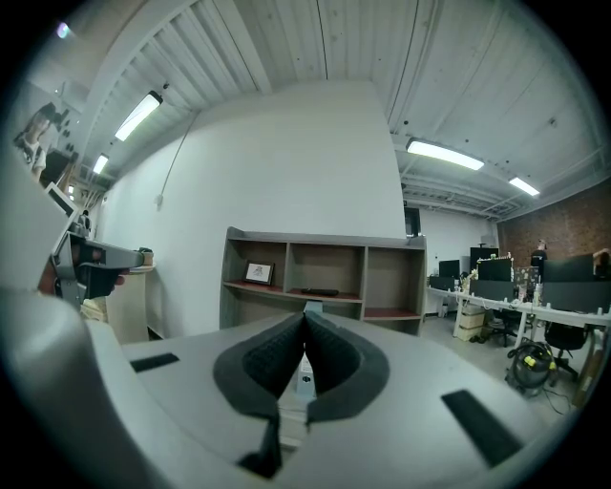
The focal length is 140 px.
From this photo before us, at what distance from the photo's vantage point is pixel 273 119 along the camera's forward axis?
34.85 inches

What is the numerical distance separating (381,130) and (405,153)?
1.429m

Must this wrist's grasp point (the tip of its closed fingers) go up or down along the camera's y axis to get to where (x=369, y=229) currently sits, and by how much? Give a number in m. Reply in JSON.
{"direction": "up", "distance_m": 0.114}

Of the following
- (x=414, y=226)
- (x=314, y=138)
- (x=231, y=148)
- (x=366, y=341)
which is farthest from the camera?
(x=414, y=226)

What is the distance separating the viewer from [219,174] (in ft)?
2.872

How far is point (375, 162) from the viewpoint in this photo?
711mm

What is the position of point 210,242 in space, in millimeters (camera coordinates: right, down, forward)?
(-586, -1, 799)

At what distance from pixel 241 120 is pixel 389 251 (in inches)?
57.74

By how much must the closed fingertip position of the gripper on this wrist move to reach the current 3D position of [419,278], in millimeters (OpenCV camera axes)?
(475, 95, 386)

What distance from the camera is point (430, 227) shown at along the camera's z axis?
2937 mm

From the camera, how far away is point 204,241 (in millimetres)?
809

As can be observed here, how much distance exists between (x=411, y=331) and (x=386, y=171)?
2.639ft

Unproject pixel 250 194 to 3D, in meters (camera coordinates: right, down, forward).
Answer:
(-0.324, -0.283, 0.800)

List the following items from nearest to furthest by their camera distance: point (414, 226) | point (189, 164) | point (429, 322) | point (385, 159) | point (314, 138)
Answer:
point (385, 159)
point (314, 138)
point (189, 164)
point (429, 322)
point (414, 226)

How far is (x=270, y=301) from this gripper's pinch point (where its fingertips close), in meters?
0.634

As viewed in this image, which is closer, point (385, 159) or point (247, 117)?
point (385, 159)

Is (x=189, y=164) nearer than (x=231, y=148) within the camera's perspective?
No

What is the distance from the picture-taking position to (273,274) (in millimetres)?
693

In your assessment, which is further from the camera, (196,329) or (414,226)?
(414,226)

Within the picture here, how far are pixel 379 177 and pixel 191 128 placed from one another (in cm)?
195.7

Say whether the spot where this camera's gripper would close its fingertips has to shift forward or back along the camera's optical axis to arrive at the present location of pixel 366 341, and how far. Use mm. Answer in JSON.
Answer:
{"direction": "back", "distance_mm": 46}

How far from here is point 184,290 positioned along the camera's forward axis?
78.8 cm

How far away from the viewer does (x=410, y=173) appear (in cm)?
201.4

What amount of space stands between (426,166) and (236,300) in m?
3.045

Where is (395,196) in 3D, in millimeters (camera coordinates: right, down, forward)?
(474, -242, 668)

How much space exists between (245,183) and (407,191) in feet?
10.962

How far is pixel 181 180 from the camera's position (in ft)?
3.127
